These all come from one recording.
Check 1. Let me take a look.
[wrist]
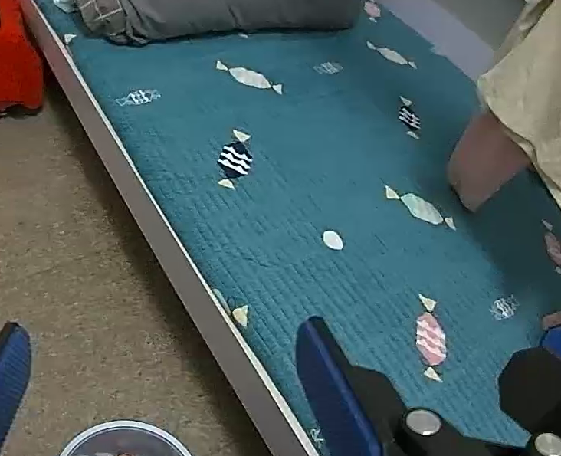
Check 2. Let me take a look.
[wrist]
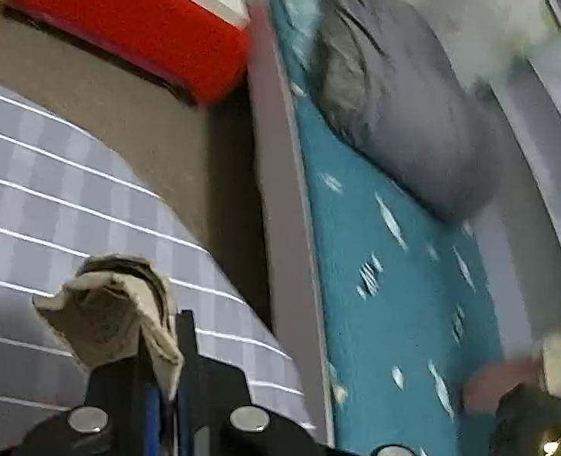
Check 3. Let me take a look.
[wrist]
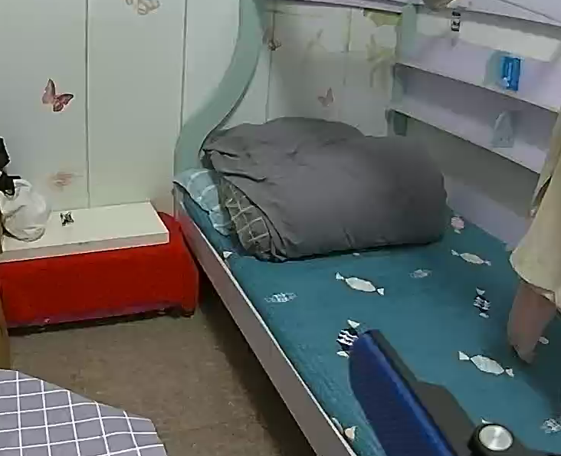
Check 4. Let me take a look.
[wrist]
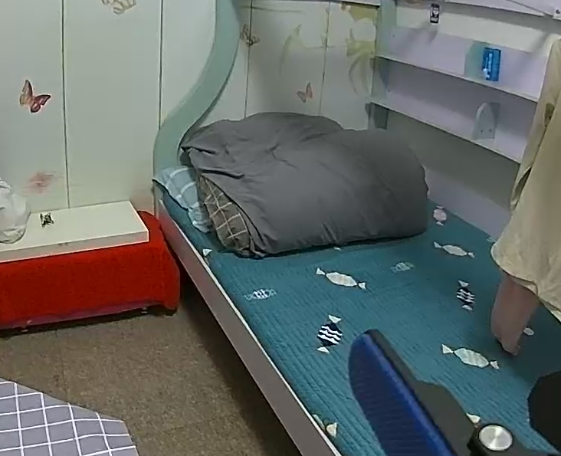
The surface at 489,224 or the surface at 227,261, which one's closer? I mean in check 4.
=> the surface at 227,261
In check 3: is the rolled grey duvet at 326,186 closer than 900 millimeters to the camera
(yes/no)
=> no
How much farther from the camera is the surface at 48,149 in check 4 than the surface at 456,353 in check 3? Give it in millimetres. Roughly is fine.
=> 457 millimeters
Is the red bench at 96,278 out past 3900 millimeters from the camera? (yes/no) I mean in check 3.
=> no
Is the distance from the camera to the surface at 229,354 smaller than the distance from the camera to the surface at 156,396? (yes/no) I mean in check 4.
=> no
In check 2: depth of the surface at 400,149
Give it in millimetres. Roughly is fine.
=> 1355 millimeters
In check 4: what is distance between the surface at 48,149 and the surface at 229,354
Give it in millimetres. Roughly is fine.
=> 1092 millimeters
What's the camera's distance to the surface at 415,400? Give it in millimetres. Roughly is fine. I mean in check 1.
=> 719 millimeters
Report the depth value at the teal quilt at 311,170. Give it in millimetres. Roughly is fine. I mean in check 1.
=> 965 millimeters
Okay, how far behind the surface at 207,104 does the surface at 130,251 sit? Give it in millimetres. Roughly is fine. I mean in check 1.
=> 199 millimeters
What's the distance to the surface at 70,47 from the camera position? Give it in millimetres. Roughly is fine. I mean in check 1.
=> 1018 millimeters
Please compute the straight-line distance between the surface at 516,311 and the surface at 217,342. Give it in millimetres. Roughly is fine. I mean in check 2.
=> 1805 millimeters
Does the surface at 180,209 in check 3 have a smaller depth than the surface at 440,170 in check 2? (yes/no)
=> no
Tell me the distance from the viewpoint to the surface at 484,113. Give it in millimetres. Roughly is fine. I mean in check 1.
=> 832 millimeters
